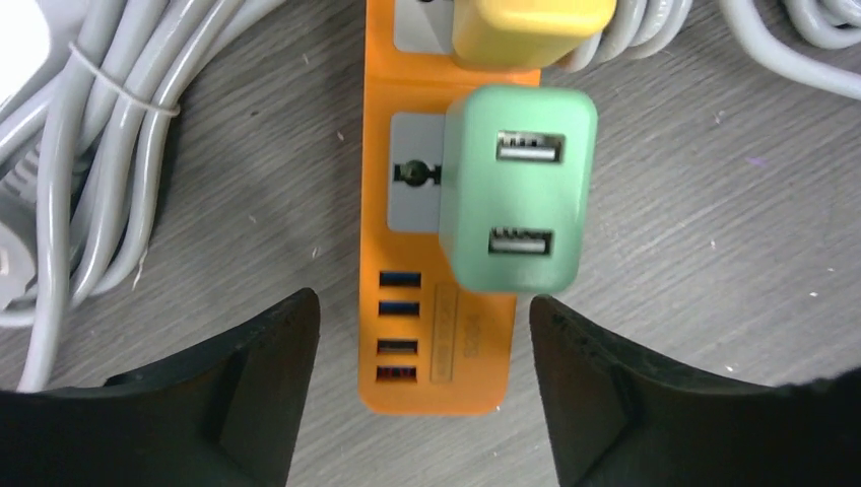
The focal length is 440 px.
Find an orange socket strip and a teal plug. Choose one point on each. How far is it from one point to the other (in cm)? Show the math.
Orange socket strip: pixel (438, 374), depth ≈ 13.9 cm
Teal plug: pixel (521, 129), depth ≈ 7.9 cm
Difference across the image ≈ 6.4 cm
Depth difference = 13.9 − 7.9 = 6.0 cm
Distance = √(difference across the image² + depth difference²) = √(6.4² + 6.0²) = 8.8 cm
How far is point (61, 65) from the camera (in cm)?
12.3
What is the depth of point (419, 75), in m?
0.118
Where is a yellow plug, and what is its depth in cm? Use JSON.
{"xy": [512, 35], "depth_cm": 8.3}
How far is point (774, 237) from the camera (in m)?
0.170
